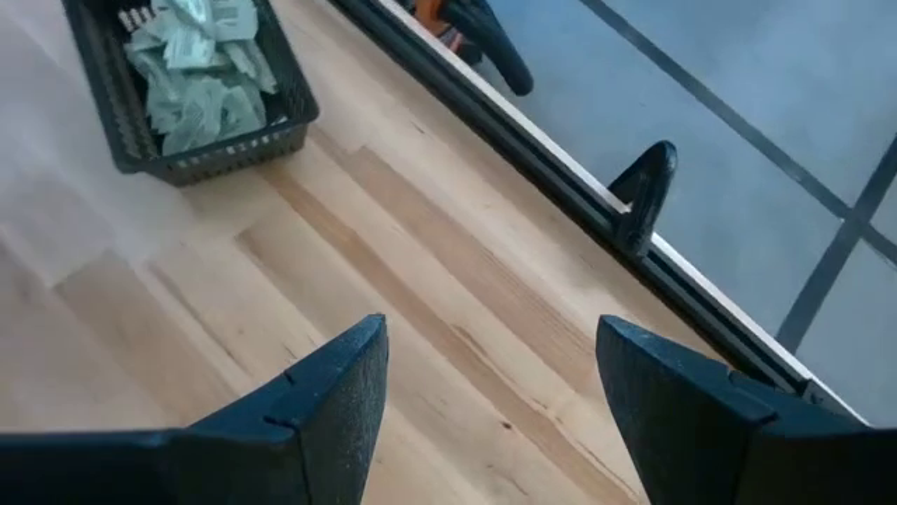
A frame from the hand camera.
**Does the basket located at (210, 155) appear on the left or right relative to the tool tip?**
Left

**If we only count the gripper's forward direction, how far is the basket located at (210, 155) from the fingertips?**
16.9 centimeters

